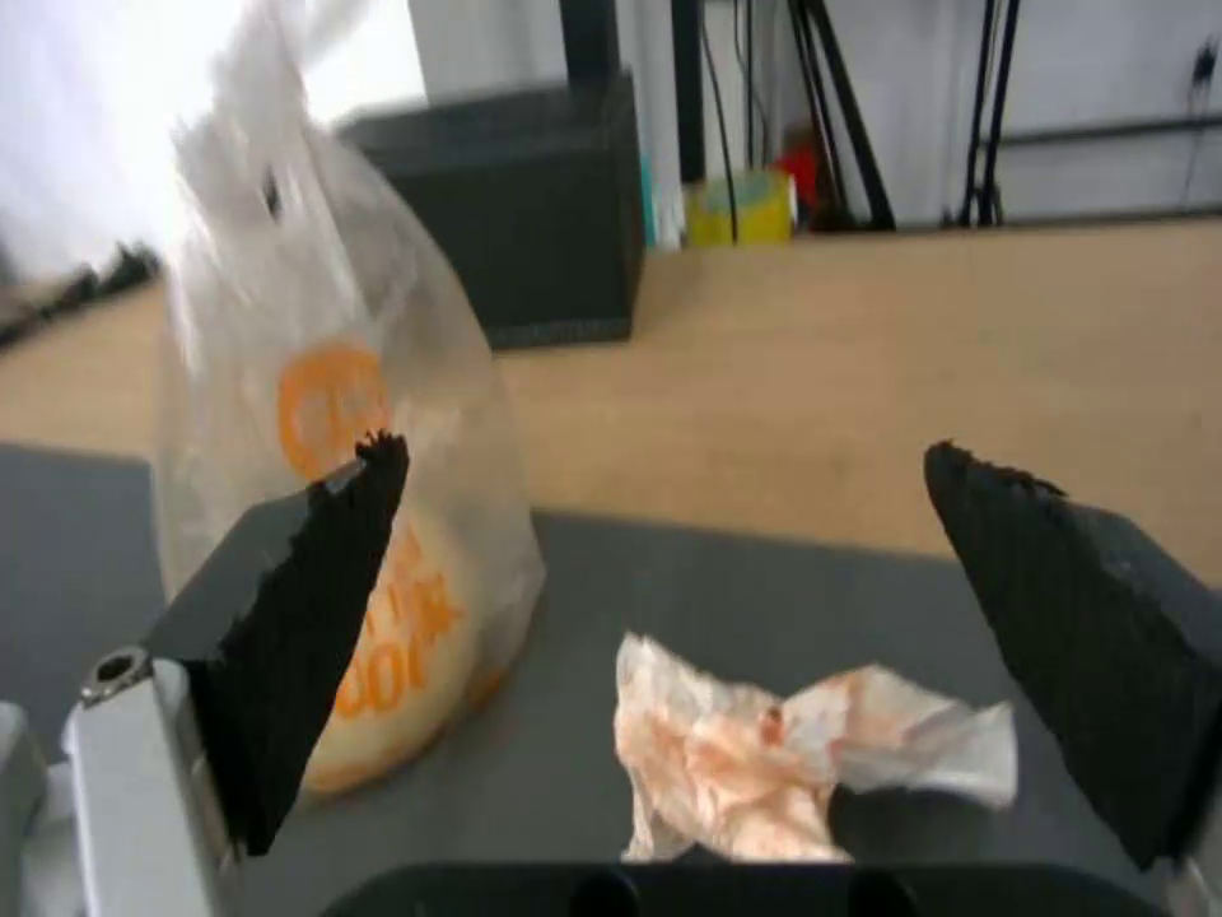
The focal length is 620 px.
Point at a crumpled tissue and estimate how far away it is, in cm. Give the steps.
Pixel: (791, 750)
Opposite edges: (615, 746), (1017, 746)
Apparent size = 1017 - 615 = 402 px
Physical size ≈ 10.0 cm
Depth = focal length · physical size / apparent size = 620 · 10.0 / 402 = 15.4 cm
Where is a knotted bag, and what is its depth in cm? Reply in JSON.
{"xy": [448, 490], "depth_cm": 18.1}
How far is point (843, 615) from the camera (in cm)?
21.1
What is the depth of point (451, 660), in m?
0.188
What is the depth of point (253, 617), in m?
0.078
